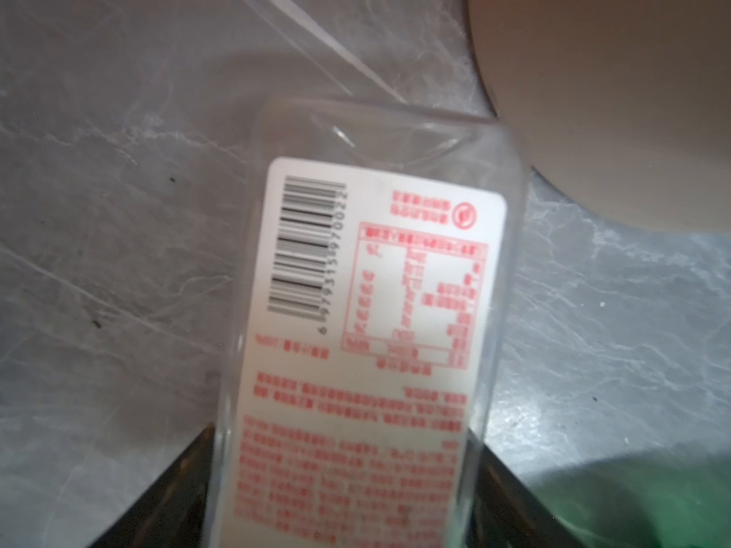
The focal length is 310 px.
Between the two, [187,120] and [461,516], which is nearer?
[461,516]

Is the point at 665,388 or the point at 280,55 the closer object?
the point at 280,55

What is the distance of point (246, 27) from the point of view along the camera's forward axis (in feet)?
0.335

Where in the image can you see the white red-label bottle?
[379, 304]

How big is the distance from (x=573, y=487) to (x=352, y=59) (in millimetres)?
174

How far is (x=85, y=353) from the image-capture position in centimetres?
10.1

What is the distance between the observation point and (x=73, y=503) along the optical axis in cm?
10.3

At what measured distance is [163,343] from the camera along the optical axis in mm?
104

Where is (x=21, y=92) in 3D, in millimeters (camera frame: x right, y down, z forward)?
(-117, -58, 93)

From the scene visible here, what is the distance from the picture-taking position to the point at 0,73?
0.091m

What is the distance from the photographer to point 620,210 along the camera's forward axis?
12.3 centimetres

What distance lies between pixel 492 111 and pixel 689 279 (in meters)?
0.099

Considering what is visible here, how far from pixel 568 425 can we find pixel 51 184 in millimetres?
207

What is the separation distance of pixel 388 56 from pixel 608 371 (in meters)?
0.139

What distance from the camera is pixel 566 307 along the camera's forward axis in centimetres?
12.5

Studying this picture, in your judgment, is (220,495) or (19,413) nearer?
(220,495)

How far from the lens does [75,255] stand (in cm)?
9.8

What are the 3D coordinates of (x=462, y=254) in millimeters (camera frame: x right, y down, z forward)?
(20, -4, 68)
